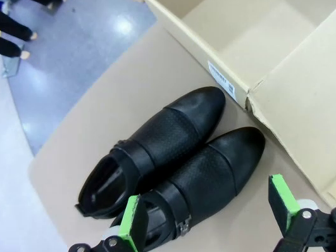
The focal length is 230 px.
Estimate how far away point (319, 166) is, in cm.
27.6
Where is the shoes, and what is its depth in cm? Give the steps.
Location: (176, 152)
Opposite edges: (135, 132), (167, 172)
Size in pixels = sqrt((167 - 135)**2 + (172 - 132)**2) = 51 px
Physical size ~ 7.3 cm
Distance = focal length * physical size / size in pixels = 230 * 7.3 / 51 = 32.9 cm
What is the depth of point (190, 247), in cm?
34.1
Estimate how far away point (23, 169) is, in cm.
164.1
